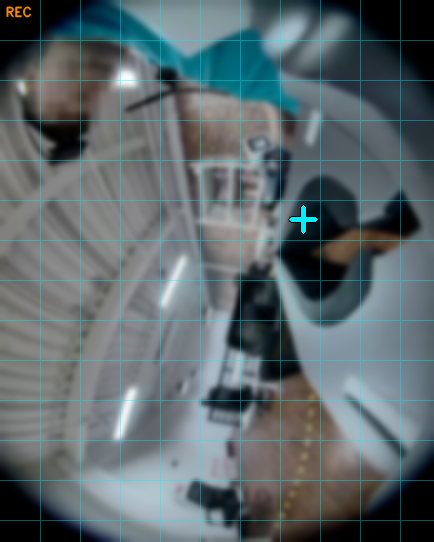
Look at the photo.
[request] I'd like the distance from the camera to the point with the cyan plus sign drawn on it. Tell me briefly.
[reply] Maybe 58 mm.
